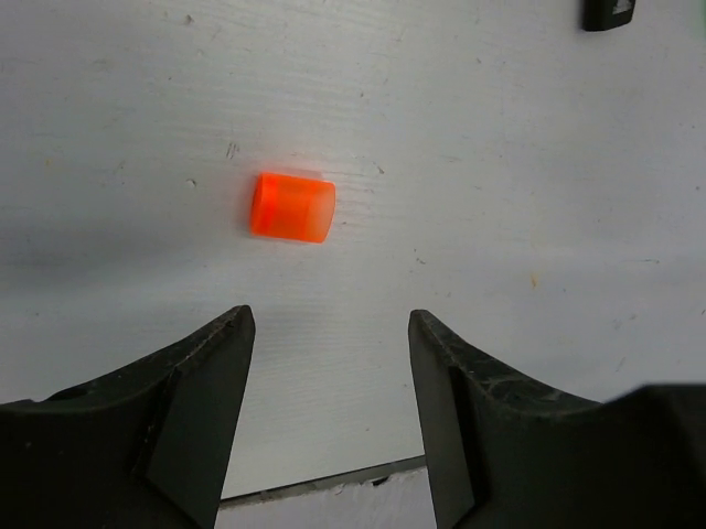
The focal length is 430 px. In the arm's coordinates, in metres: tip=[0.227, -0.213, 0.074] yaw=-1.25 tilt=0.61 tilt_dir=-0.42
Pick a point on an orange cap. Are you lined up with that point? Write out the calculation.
Orange cap: pixel (292, 208)
Spot straight below the gripper: (280, 256)
Offset right in the picture ≈ 0.003 m
Offset up in the picture ≈ 0.027 m
Picture right, in the arm's axes = (cos(yaw), sin(yaw)) = (cos(-1.25), sin(-1.25)) = (0.315, -0.949)
Picture up, in the arm's axes = (-sin(yaw), cos(yaw)) = (0.949, 0.315)
Move = offset right × picture right + offset up × picture up = 0.003 × (0.315, -0.949) + 0.027 × (0.949, 0.315) = (0.027, 0.006) m
New position = tip + move = (0.227, -0.213) + (0.027, 0.006) = (0.254, -0.207) m
Distance to move = √(0.027² + 0.006²) = 0.028 m
Lined up (within 0.02 m)? 0.028 ≥ 0.02, so no
